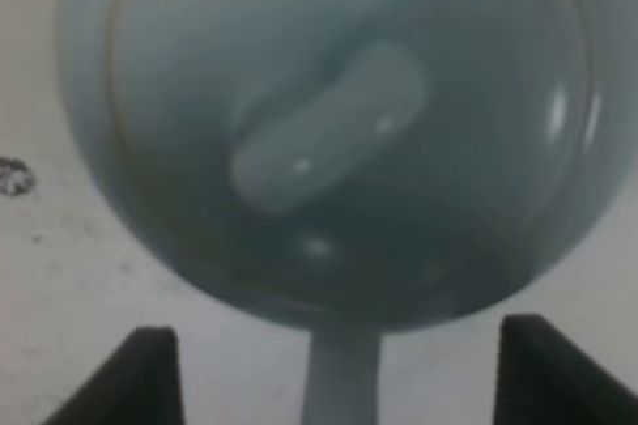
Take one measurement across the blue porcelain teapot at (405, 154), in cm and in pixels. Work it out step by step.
Physical size ≈ 10.9 cm
Endpoints: (84, 154), (636, 154)
Apparent size = 636 - 84 = 552 px
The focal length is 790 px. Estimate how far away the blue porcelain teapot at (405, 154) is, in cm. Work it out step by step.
Distance from the camera = focal length × physical size / apparent size = 790 × 10.9 / 552 = 15.6 cm
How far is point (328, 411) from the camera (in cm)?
18.2
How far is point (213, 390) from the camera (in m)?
0.18
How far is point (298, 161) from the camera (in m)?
0.16
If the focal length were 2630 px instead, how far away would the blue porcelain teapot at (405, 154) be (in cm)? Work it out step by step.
Distance from the camera = focal length × physical size / apparent size = 2630 × 10.9 / 552 = 51.9 cm
